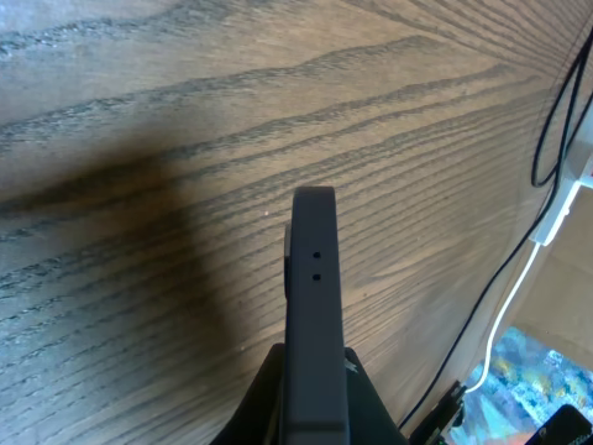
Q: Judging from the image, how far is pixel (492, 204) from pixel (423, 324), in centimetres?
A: 12.0 cm.
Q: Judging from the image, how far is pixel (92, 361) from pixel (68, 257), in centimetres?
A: 3.5 cm.
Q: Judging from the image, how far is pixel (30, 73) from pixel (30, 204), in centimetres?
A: 2.5 cm.
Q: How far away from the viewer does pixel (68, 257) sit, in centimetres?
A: 9.4 cm.
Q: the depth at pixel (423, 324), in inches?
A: 13.4 in.
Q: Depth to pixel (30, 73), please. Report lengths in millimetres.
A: 74 mm.
